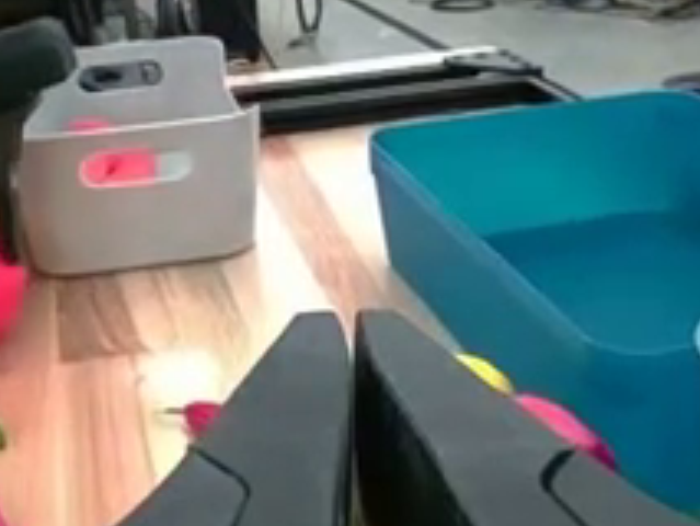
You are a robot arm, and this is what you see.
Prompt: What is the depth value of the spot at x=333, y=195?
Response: 66.0 centimeters

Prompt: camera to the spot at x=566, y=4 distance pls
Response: 517.1 centimeters

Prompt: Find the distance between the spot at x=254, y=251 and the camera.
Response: 58.2 centimeters

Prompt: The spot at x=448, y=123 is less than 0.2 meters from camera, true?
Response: no

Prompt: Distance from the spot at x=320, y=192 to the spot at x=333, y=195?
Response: 1.1 centimeters

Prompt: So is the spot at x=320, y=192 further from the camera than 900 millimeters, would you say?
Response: no

